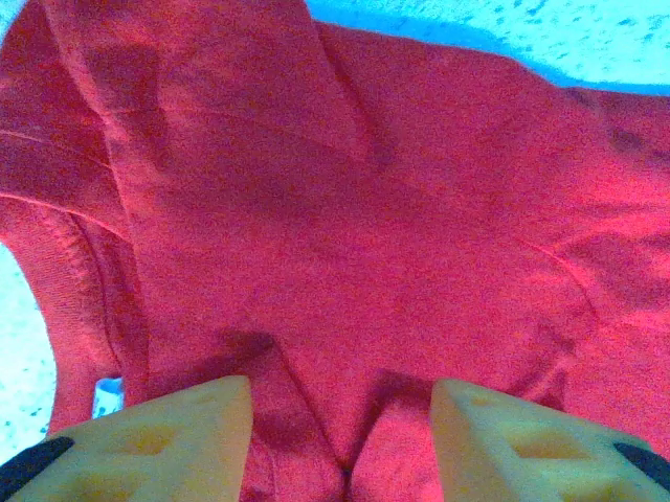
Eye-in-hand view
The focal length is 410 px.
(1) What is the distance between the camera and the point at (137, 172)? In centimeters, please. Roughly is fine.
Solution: 14 cm
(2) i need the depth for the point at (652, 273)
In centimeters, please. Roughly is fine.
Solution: 16 cm
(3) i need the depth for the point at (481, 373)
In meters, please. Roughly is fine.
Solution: 0.16 m
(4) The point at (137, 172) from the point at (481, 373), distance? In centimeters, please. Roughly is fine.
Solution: 15 cm
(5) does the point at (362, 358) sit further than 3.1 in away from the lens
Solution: yes
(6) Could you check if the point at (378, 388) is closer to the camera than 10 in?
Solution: yes
